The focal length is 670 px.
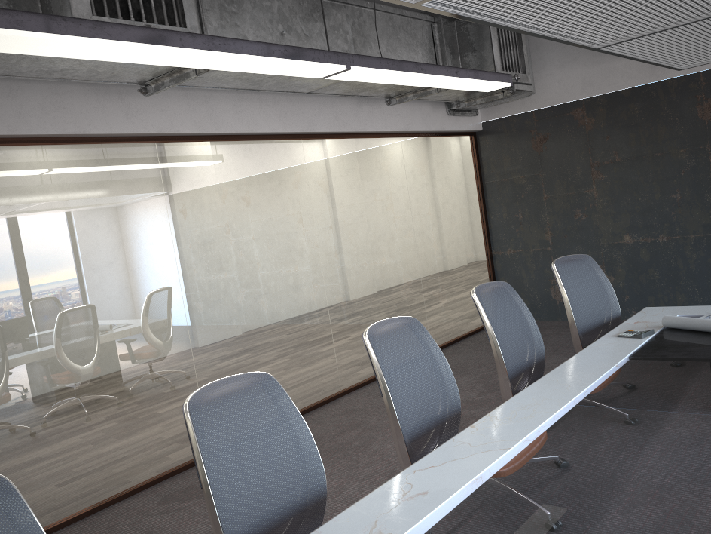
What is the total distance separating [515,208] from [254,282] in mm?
4019

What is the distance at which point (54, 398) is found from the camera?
4183mm

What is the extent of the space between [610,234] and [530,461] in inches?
231

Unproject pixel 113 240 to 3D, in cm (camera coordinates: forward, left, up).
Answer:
(456, 166, 18)

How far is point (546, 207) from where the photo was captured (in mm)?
8019

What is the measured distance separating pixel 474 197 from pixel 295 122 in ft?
10.7

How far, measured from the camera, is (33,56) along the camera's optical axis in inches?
130

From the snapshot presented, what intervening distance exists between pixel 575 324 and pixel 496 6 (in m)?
2.45

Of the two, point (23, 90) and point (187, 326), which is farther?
point (187, 326)

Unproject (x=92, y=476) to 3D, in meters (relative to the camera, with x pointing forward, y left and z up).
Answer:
(4.34, 1.72, -1.37)

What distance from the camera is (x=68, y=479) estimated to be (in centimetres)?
422

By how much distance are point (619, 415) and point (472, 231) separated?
5.81m

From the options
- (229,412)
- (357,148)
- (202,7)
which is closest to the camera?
(229,412)

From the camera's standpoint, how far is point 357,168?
664 centimetres

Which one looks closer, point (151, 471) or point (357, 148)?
point (151, 471)

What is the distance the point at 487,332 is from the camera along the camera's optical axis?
3.53 meters

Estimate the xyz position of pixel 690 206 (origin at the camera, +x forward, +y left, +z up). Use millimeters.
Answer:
(7032, -3497, 633)

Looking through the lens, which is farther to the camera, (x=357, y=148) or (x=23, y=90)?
(x=357, y=148)

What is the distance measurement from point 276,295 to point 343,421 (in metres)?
1.19

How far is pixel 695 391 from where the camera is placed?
2.73m

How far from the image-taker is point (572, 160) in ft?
25.4

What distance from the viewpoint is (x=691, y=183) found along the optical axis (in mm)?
6991

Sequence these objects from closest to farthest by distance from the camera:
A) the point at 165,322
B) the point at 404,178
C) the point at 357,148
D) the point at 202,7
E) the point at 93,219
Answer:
1. the point at 202,7
2. the point at 93,219
3. the point at 165,322
4. the point at 357,148
5. the point at 404,178
